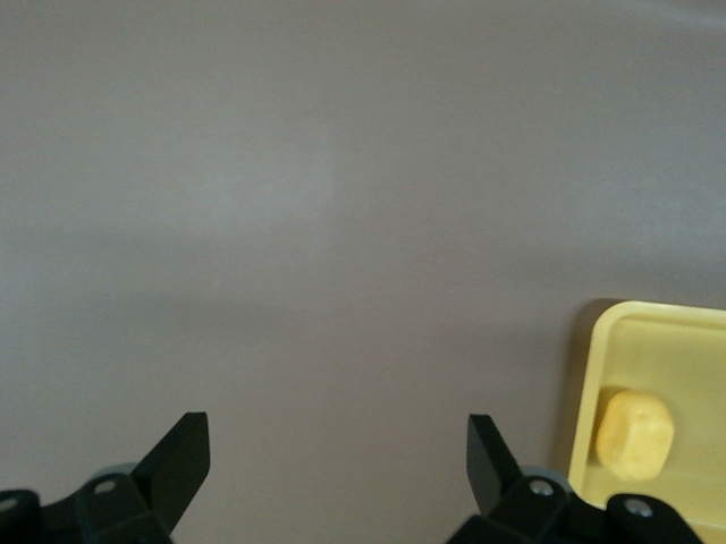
> camera distance: the spot at pixel (x=236, y=485) less than the spot at pixel (x=469, y=184)? Answer yes or no.
No
> Say the depth of the spot at pixel (x=398, y=149).
48.3 cm
> Guess how far the spot at pixel (x=600, y=168) is from the lens.
44.8 cm
> distance camera the spot at pixel (x=389, y=421)
52.0 cm
> The spot at pixel (x=235, y=295) is how far from the camera?
53.8 cm
> How far are the spot at pixel (x=235, y=295) and the spot at pixel (x=600, y=168) from each other?
43.2 cm
> What's the range from the camera to the spot at pixel (x=281, y=399)?
54.2 cm
